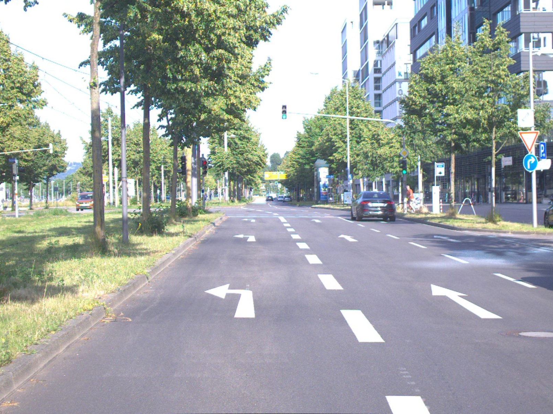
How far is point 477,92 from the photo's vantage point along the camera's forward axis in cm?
4424

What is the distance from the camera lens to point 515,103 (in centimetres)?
4416

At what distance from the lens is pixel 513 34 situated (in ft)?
144

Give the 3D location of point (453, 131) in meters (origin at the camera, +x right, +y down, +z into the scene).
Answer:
(8.00, -3.37, 53.50)

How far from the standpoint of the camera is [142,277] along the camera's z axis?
17654 millimetres

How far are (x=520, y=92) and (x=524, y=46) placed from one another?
1907 millimetres

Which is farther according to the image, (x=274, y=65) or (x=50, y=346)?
(x=274, y=65)

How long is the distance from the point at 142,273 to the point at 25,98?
45.5m

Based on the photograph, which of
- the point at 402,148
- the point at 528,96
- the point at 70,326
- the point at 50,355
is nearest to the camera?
the point at 50,355

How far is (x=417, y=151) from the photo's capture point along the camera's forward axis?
222ft

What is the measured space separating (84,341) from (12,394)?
324 centimetres

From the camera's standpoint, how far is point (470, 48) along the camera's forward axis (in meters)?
53.1

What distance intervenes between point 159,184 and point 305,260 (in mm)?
10165

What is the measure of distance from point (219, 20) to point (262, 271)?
17.1 ft

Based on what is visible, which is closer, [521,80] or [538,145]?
[538,145]

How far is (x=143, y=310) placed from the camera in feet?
48.3

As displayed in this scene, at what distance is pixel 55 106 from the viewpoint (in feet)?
208

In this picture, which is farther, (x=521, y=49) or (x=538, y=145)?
(x=521, y=49)

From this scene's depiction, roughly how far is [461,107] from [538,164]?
489 cm

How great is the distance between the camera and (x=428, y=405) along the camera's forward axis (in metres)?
8.37

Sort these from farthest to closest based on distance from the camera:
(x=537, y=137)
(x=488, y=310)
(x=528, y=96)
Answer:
(x=528, y=96) → (x=537, y=137) → (x=488, y=310)

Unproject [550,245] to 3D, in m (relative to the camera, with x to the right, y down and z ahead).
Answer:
(7.31, 1.02, 31.63)

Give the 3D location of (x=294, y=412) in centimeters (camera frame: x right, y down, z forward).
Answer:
(12, 138, 801)
